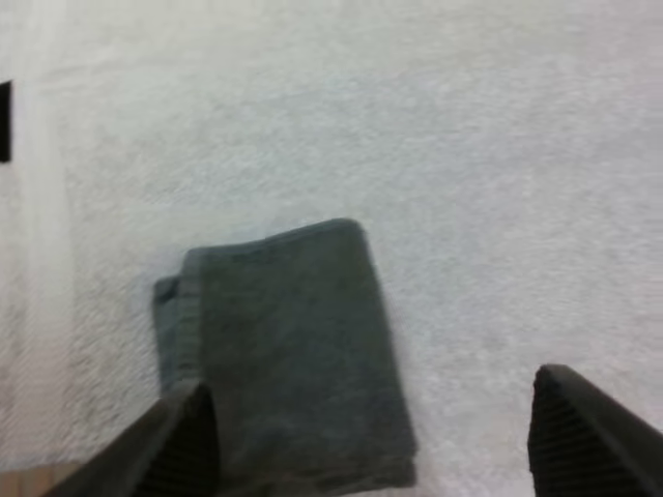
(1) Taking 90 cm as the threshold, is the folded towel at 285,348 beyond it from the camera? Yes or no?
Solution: No
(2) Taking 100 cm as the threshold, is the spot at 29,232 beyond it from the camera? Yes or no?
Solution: No
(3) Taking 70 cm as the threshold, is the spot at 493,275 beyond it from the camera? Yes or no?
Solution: No
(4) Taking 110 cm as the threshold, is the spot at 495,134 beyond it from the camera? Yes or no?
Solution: No
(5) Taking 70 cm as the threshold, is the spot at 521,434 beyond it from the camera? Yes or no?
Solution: No
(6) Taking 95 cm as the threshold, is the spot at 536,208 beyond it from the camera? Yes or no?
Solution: No
